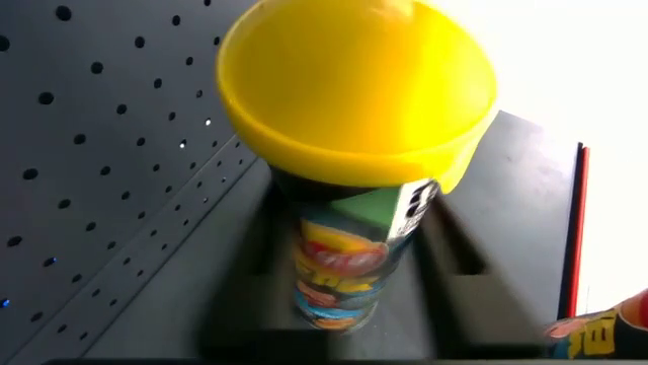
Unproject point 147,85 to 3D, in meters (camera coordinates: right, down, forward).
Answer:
(-0.107, -0.063, 0.201)

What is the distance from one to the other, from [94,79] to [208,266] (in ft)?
0.521

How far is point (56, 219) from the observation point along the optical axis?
0.184 m

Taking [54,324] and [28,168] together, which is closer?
[28,168]

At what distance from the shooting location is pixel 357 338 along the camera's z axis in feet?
0.793

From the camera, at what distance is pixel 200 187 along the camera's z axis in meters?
0.285

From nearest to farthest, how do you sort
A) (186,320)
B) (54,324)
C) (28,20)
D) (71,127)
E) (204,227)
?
1. (28,20)
2. (71,127)
3. (54,324)
4. (186,320)
5. (204,227)

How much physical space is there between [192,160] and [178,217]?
4.9 centimetres

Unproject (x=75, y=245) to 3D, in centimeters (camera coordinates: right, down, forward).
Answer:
(-15.0, 3.4, 20.1)

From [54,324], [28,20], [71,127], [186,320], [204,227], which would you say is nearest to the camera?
[28,20]

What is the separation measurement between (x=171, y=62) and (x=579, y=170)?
391 mm

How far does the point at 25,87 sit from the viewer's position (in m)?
0.148

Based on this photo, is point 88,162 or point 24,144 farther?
point 88,162

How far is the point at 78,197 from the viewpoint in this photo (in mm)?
191

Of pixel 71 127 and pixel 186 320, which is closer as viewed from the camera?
pixel 71 127

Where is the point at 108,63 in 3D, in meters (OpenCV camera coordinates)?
(-0.113, -0.067, 0.175)

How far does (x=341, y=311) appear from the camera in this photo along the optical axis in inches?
4.70

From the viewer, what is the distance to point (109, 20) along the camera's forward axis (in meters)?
0.167

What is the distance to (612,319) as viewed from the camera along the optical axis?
0.140m

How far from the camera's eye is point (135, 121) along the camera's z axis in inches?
8.03

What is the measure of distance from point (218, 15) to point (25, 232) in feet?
0.569

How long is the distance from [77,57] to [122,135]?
0.051 m

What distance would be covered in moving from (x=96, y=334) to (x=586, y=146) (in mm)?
500
